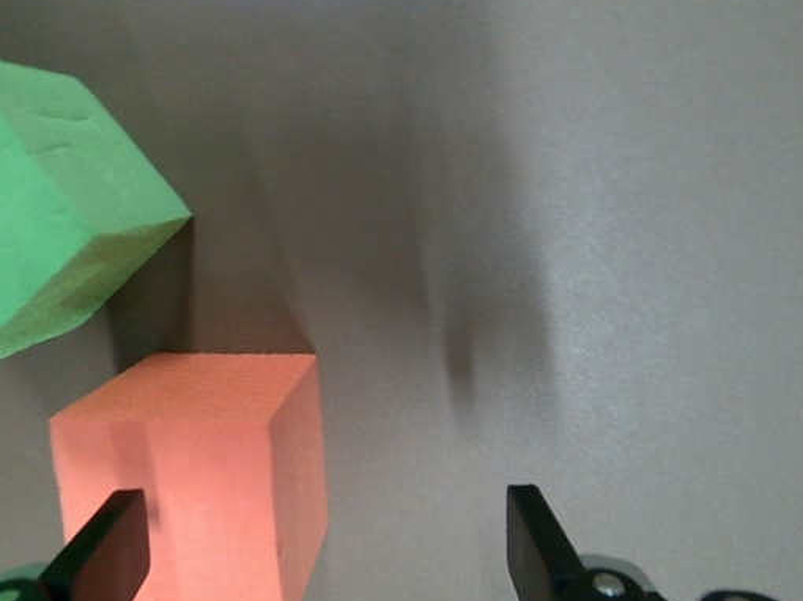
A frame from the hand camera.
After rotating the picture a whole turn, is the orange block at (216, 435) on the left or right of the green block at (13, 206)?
right
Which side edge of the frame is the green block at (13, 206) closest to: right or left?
left
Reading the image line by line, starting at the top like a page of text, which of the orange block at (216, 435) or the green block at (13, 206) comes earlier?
the green block
